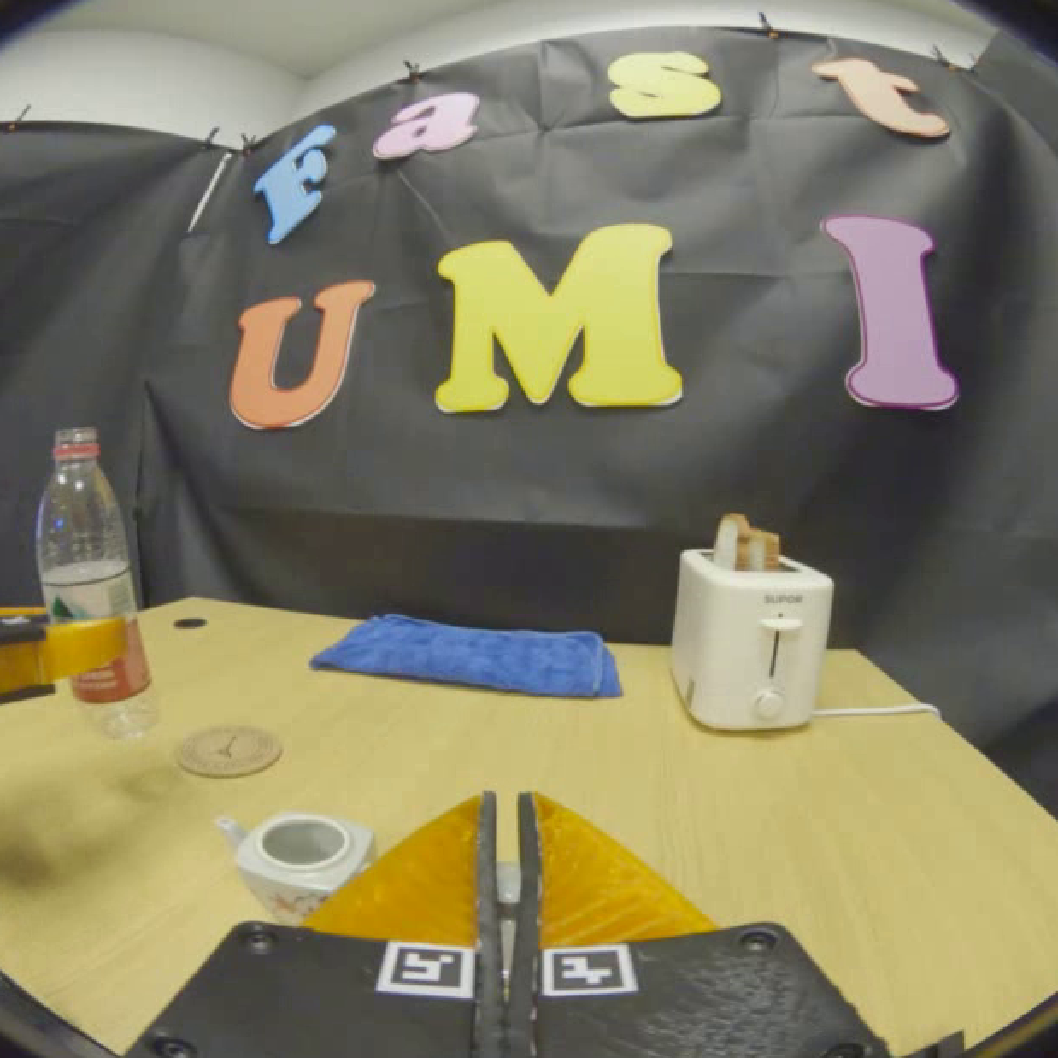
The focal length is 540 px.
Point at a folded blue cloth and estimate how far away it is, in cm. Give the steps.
Pixel: (469, 655)
Edges: (337, 642), (616, 669)
Size in the image = sqrt((616 - 337)^2 + (669 - 642)^2) = 280 px
True size: about 34.3 cm
Depth = focal length * true size / size in the image = 540 * 34.3 / 280 = 66.2 cm
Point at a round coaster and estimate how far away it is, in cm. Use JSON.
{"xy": [228, 752], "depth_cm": 37.9}
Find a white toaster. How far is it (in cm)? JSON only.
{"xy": [754, 662], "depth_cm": 43.1}
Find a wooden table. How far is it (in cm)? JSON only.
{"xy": [819, 853], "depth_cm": 25.6}
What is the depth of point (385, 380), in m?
0.797
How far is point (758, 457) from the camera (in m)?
0.598
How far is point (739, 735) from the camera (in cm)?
44.4
